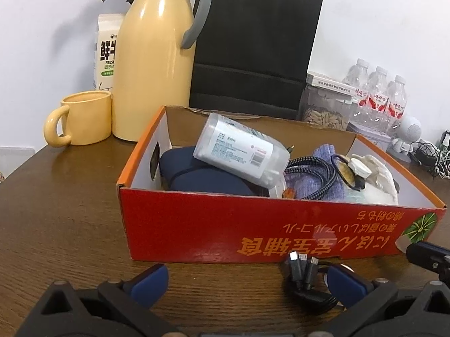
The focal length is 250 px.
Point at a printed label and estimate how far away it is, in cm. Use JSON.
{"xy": [237, 146], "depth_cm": 21.6}
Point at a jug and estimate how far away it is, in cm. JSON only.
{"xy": [153, 61], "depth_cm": 31.1}
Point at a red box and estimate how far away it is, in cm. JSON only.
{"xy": [168, 226], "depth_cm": 16.8}
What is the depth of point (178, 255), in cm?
18.9
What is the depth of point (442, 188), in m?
0.52
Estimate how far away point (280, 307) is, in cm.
17.8
